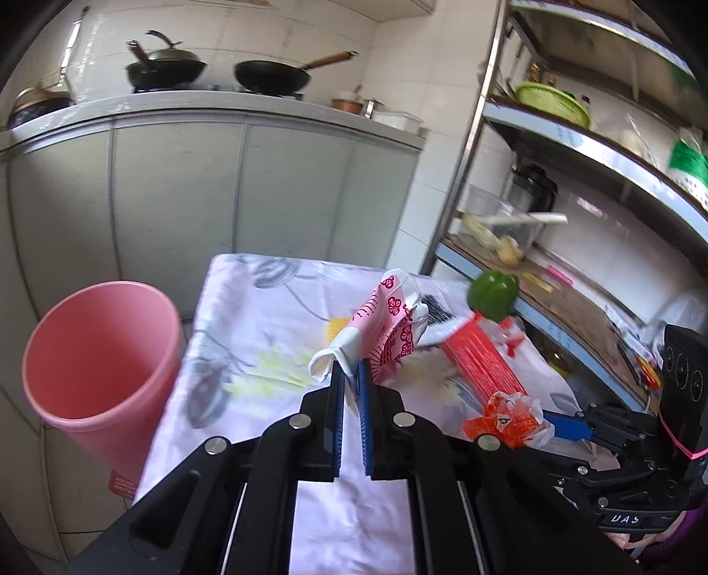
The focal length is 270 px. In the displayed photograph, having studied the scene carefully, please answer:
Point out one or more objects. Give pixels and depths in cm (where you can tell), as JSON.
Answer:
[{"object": "pink bin", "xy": [95, 371]}, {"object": "pink-and-white paper bag", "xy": [390, 327], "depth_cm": 15.4}]

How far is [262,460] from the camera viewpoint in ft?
0.202

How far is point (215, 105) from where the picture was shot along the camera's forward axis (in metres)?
0.515

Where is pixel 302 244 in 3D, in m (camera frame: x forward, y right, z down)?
(0.997, -0.185, -0.208)

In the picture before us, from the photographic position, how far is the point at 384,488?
6.99 inches

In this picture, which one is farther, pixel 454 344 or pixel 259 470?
pixel 454 344

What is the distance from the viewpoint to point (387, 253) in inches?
52.71

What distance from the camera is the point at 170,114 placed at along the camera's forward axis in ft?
1.514

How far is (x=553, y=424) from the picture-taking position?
14.5cm

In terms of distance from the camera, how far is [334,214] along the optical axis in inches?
39.57

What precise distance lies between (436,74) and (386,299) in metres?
1.303

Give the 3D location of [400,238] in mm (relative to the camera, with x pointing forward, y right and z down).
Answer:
(1272, 235, -296)

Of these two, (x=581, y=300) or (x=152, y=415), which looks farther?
(x=581, y=300)

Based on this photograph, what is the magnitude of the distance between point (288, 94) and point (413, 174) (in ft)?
2.140

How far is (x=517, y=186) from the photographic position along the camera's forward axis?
0.668 m

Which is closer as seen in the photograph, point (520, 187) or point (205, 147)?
point (205, 147)

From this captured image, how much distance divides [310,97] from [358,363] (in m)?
1.490

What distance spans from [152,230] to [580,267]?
4.382 ft
